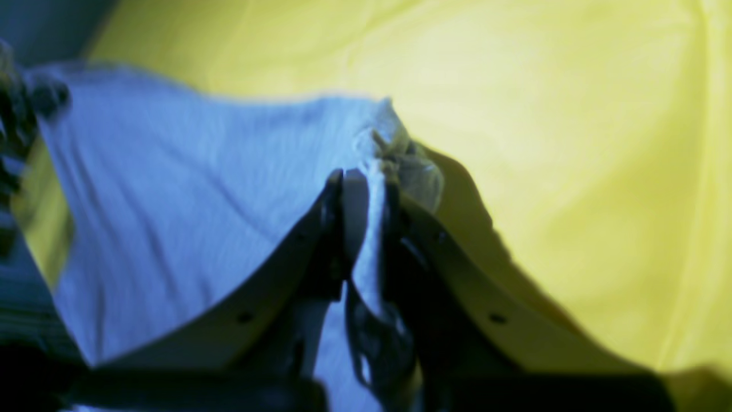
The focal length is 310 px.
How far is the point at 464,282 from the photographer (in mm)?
68

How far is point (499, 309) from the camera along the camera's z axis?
6.1 cm

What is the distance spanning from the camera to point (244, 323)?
0.187ft

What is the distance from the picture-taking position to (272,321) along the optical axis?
57 mm

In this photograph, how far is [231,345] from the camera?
0.167 feet
